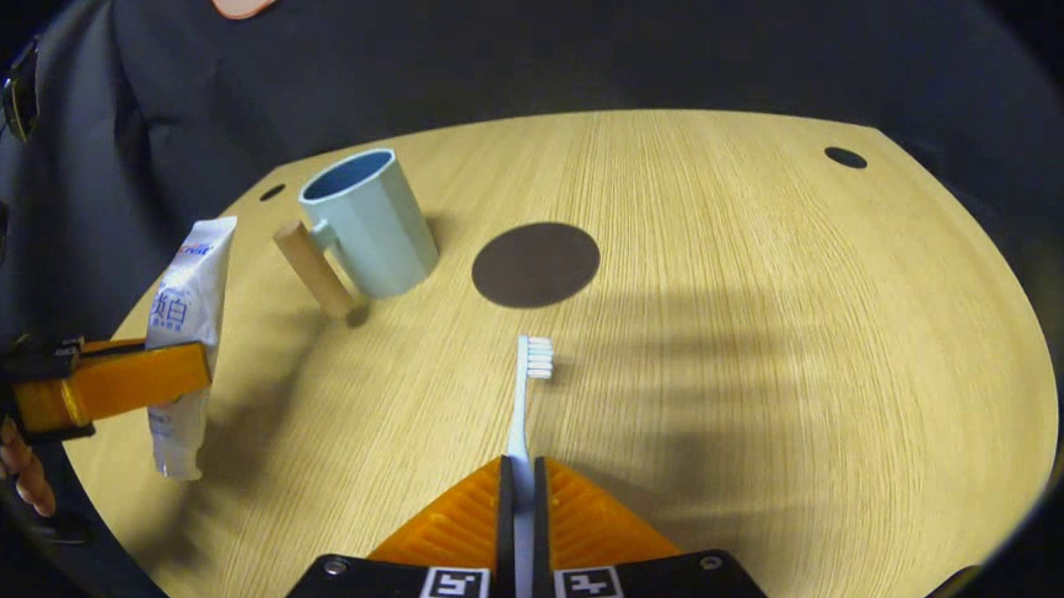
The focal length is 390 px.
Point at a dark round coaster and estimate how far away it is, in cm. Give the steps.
Location: (535, 263)
Endpoints: (472, 273), (599, 257)
Span in the image = √((599 - 472)² + (273 - 257)²) = 128 px
True span ≈ 8.7 cm
Distance = focal length × true span / span in the image = 390 × 8.7 / 128 = 26.5 cm
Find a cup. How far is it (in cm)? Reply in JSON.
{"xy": [369, 221], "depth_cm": 22.9}
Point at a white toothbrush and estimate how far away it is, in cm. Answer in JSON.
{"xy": [521, 436], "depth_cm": 15.1}
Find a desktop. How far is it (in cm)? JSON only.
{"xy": [770, 334], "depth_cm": 18.7}
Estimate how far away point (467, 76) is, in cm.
45.9
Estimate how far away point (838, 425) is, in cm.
13.8
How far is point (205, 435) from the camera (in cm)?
21.0
